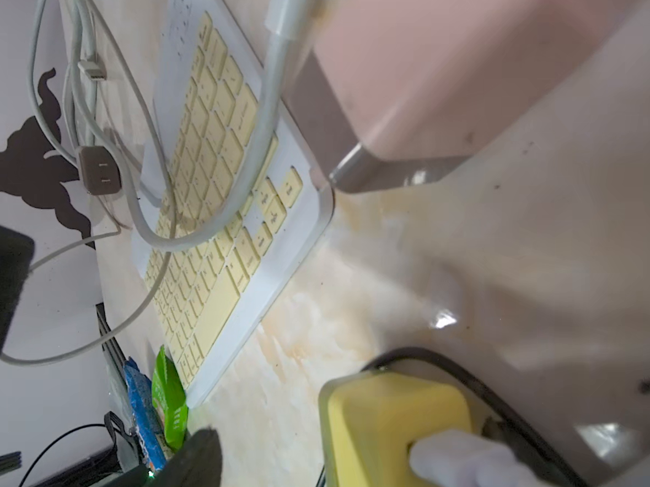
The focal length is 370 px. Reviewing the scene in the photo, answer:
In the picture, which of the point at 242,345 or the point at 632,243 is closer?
the point at 632,243

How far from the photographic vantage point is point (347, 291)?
0.138 meters

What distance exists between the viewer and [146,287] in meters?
0.346

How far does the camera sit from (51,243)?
56.8 cm

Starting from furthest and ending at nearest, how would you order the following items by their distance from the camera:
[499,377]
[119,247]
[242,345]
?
[119,247] → [242,345] → [499,377]

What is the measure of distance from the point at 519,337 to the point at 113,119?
1.217 ft

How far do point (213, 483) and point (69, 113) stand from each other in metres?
0.561

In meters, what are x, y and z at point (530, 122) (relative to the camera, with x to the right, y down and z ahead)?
(0.046, -0.025, 0.079)

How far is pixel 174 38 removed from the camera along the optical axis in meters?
0.205

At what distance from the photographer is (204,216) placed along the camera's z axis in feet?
0.708

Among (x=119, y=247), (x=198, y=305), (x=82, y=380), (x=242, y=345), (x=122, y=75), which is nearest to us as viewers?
(x=242, y=345)

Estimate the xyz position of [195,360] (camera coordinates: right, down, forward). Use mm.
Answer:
(-91, 78, 273)

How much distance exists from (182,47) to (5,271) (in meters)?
0.130

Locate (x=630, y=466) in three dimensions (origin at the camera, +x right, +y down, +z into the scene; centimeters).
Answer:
(6.5, 4.4, 7.5)

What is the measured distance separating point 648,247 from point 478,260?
0.035 meters

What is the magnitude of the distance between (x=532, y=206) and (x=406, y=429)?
0.182 ft

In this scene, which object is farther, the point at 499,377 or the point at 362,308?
the point at 362,308

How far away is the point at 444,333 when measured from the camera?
0.107 m

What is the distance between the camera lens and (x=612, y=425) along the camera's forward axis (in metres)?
0.077

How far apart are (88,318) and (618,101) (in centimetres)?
73.5

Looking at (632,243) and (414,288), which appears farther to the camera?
(414,288)

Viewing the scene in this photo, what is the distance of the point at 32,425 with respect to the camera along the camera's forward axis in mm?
633

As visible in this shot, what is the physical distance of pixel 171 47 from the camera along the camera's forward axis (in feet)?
0.690
